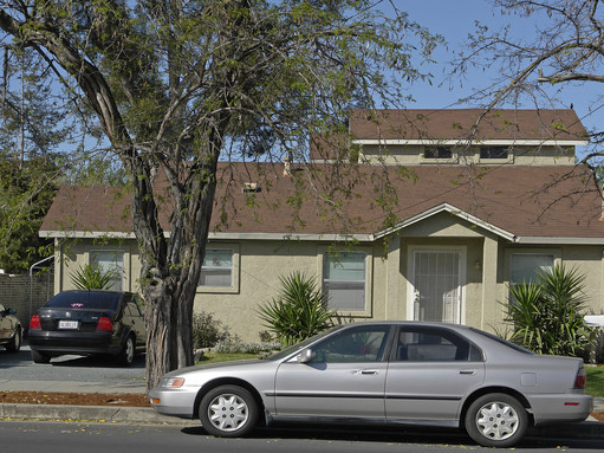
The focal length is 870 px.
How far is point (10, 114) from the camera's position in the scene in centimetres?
1193

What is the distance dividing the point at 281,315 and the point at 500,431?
32.1 feet

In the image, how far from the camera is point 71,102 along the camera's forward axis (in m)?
12.5

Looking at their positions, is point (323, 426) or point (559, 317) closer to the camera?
point (323, 426)

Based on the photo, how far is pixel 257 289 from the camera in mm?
20452

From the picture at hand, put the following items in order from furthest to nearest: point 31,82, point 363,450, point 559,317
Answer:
point 559,317 > point 31,82 > point 363,450

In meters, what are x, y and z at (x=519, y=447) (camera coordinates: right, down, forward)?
(2.44, 2.48, 9.72)

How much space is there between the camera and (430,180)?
22.4 metres

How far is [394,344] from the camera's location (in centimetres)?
983

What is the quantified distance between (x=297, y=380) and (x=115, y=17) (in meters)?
5.45

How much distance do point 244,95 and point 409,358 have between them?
12.1 ft

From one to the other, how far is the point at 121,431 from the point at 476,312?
11.5 m

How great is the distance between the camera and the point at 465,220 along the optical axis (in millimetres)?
19017

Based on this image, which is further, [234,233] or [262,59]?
[234,233]

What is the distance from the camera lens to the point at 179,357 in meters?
11.8

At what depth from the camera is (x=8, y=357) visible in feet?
61.9

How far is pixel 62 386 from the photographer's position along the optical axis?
1344cm

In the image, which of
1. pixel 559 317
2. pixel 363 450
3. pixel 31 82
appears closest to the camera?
pixel 363 450

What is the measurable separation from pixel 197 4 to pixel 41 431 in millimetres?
5878

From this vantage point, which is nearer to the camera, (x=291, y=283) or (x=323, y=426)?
(x=323, y=426)

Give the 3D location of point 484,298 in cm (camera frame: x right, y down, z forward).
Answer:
(404, 160, 1930)

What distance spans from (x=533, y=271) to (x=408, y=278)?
9.38 ft

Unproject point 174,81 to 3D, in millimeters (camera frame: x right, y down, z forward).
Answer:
(-1733, -1975, 11939)
